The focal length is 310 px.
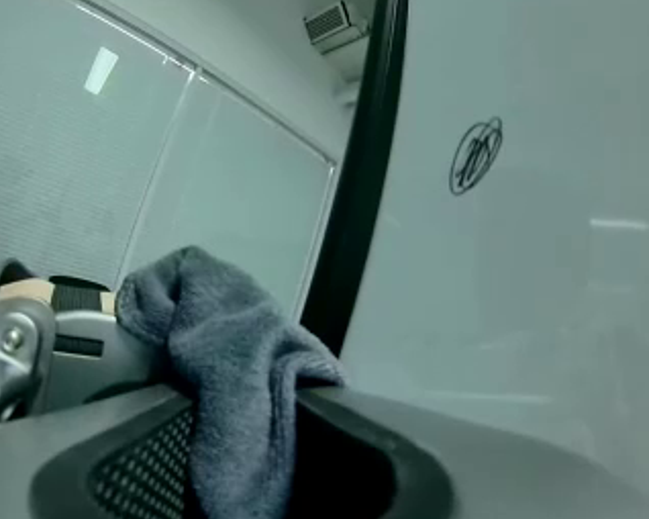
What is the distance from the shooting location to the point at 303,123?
5.715ft

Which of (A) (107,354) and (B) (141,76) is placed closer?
(A) (107,354)

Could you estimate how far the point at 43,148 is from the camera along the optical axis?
0.785 m

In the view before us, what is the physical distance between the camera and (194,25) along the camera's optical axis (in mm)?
1132

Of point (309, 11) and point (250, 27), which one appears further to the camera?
point (309, 11)

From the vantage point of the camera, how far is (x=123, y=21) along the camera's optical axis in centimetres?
89.4

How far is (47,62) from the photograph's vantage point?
0.717 m

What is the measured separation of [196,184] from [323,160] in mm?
911

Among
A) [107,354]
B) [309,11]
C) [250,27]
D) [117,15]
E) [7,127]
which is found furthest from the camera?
[309,11]

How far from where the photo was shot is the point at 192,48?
115.5 cm

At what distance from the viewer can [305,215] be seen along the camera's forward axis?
1.873 m

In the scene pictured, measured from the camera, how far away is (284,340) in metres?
0.094

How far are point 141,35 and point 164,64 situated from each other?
0.167 metres

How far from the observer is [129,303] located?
0.310 ft

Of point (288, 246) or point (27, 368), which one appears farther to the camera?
point (288, 246)

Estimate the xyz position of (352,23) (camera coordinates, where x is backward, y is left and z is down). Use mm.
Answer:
(-1533, -227, -1357)

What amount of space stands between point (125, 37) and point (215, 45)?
0.452m

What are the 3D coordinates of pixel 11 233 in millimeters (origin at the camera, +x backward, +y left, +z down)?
(-743, 1116, -70)

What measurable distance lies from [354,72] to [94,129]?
166.0cm

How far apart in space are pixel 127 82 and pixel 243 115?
2.012 ft

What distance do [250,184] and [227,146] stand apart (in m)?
0.237

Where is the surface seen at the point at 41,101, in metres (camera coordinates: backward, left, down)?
(-0.740, 1.027, -0.593)

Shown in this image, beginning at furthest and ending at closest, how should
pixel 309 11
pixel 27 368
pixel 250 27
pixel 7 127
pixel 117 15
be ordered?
pixel 309 11 → pixel 250 27 → pixel 117 15 → pixel 7 127 → pixel 27 368
